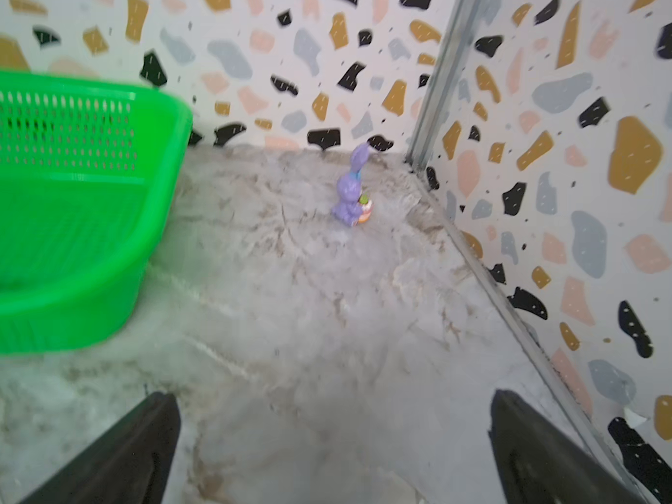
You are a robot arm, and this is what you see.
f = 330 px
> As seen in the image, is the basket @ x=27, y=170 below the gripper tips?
no
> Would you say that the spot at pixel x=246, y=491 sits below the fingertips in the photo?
yes
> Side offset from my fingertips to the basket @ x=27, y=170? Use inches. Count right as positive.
-12.4
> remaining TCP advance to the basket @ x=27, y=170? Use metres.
0.255
